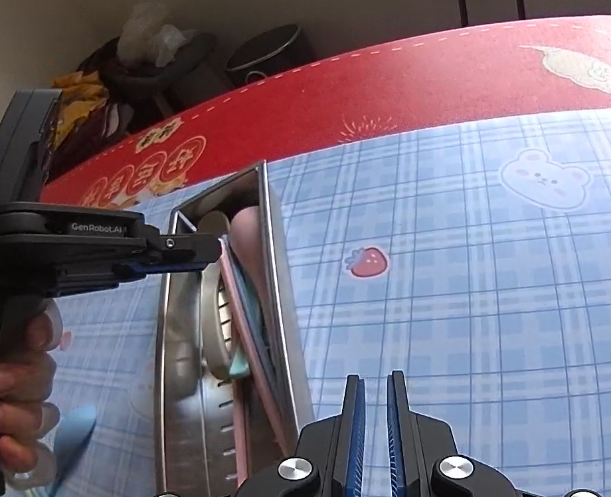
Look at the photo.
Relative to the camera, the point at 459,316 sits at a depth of 21.5 cm.
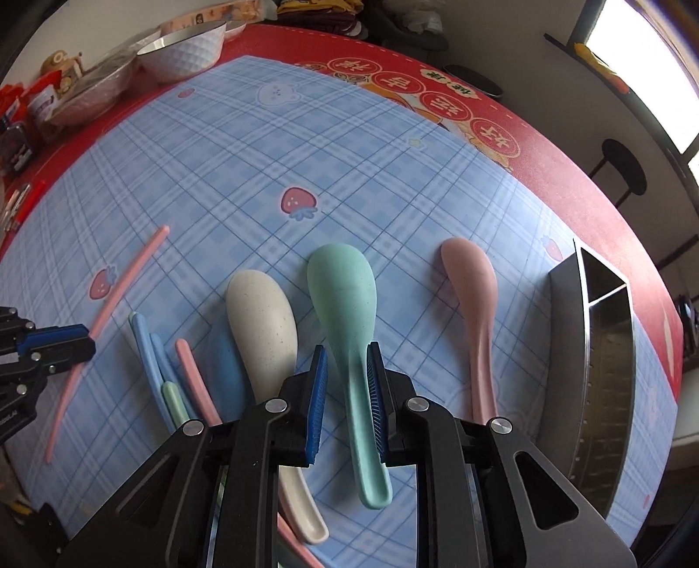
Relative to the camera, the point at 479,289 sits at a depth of 14.5 cm.
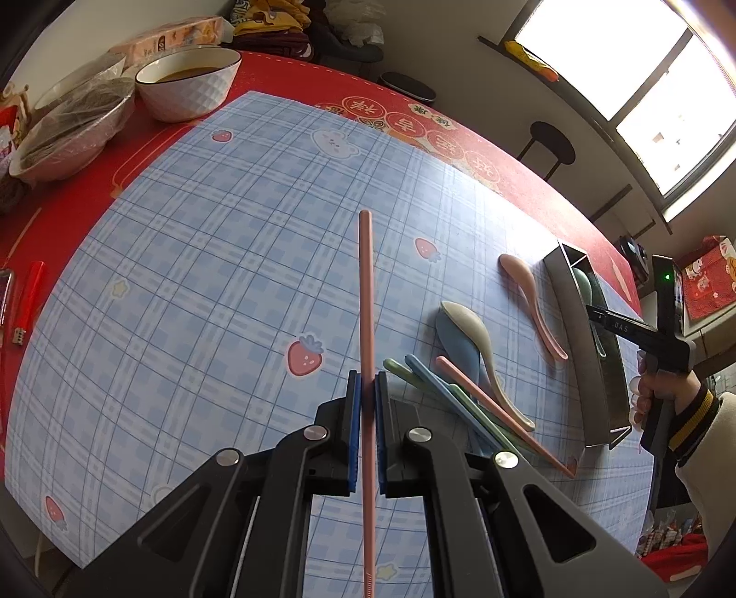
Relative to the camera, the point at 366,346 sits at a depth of 12.6 cm.
